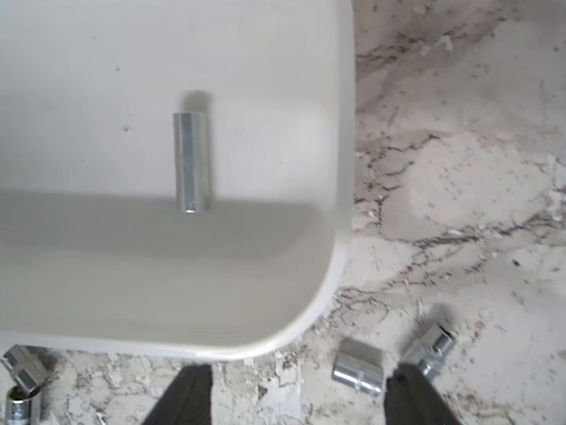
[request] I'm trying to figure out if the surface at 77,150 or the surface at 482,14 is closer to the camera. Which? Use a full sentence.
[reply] The nearer to the camera, of the surface at 77,150 and the surface at 482,14, is the surface at 482,14.
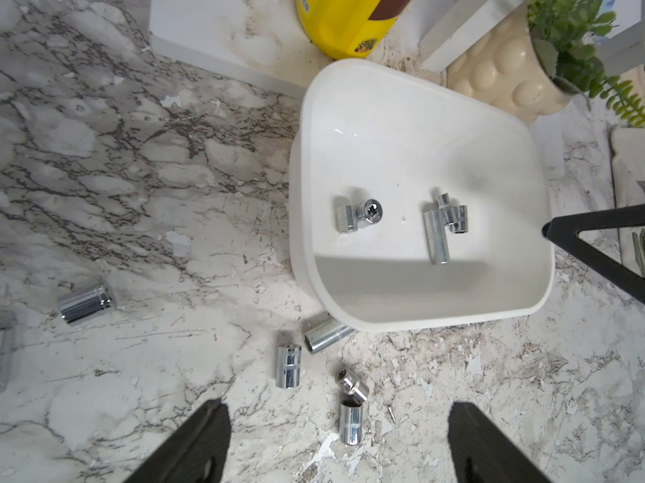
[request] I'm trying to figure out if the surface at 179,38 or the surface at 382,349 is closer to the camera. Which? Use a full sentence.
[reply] The nearer to the camera, of the surface at 179,38 and the surface at 382,349, is the surface at 179,38.
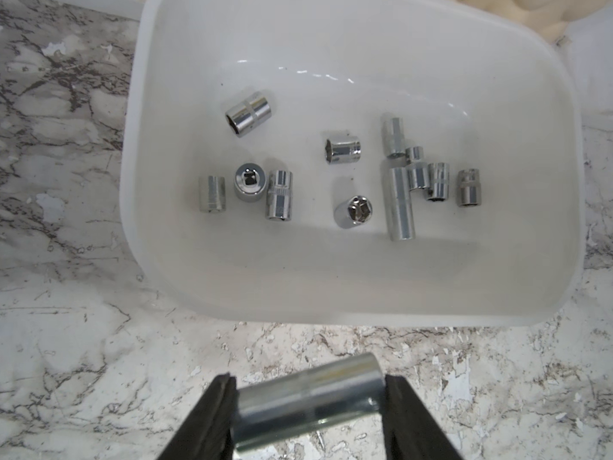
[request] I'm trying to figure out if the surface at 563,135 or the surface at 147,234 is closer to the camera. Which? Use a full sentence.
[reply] The nearer to the camera, of the surface at 563,135 and the surface at 147,234, is the surface at 147,234.
